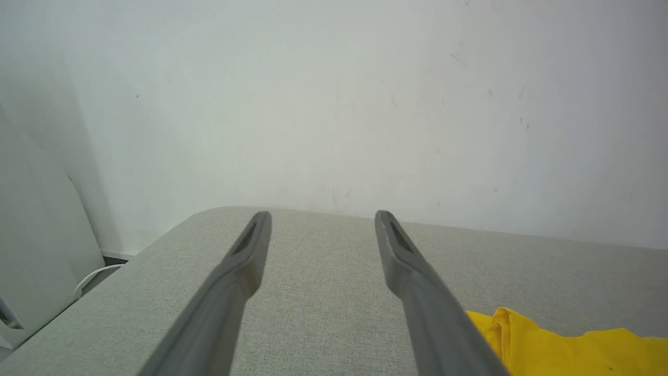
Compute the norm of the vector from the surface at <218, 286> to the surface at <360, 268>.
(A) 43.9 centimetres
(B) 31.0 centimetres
(B)
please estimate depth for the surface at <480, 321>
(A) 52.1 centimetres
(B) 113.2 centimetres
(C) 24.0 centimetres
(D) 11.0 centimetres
(C)
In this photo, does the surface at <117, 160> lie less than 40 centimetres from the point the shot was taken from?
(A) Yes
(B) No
(B)
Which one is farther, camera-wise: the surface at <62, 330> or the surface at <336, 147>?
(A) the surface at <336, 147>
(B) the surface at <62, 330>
(A)
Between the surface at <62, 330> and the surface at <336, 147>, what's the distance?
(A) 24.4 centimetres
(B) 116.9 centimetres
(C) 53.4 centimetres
(C)
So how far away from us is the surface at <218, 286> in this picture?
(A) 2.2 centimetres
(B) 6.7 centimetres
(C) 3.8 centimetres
(B)
